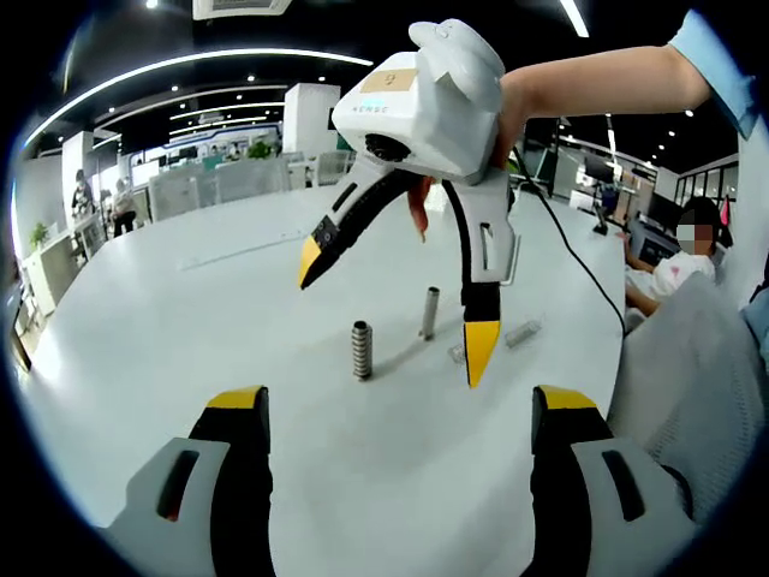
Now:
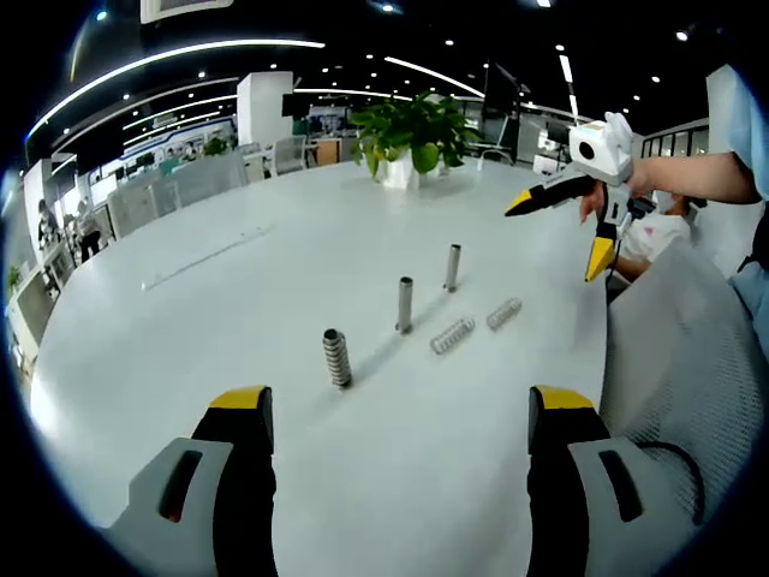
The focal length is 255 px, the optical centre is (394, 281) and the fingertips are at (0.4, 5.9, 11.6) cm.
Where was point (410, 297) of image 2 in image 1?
[435, 306]
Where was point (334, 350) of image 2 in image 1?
[361, 340]
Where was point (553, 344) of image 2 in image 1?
[566, 367]
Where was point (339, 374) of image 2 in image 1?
[362, 365]
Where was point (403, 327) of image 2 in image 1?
[426, 334]
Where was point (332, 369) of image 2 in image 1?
[356, 359]
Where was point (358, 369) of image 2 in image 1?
[380, 364]
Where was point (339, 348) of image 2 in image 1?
[366, 338]
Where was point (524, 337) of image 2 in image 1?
[539, 358]
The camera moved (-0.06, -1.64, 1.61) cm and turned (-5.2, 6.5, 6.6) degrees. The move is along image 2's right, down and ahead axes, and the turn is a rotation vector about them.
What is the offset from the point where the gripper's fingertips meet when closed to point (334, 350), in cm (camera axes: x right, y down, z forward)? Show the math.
Match in image 1: (361, 340)
Lens distortion: small
Without the rotation = (361, 340) rotated by (5.2, -6.5, -6.6) degrees = (338, 322)
Parallax in y = 322 - 350 = -28 px
Pixels from centre = 322 - 281 = 41 px
Depth = (focal length * move down - pixels from centre * move ahead) / parallax = (255 * (-1.64) - 41 * 1.61) / (-28) = (-418.2 - 66.01) / (-28) = -484.21 / (-28) = 17.3 cm
Right of the camera: about -4.3 cm
Down from the camera: about 4.9 cm
Offset = (right, down, depth) - fingertips = (-4.3, 4.9, 17.3) - (0.4, 5.9, 11.6) = (-4.7, -1.0, 5.7) cm
Would the fingertips close on that exact spot? no
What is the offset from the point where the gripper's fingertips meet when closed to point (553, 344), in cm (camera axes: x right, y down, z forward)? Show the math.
Match in image 1: (566, 367)
Lens distortion: too large to triangulate
Depth by eye: about 22.5 cm
Right of the camera: about 16.7 cm
Down from the camera: about 6.7 cm
Offset = (right, down, depth) - fingertips = (16.7, 6.7, 22.5) - (0.4, 5.9, 11.6) = (16.3, 0.8, 10.9) cm
Would the fingertips close on that exact spot? no
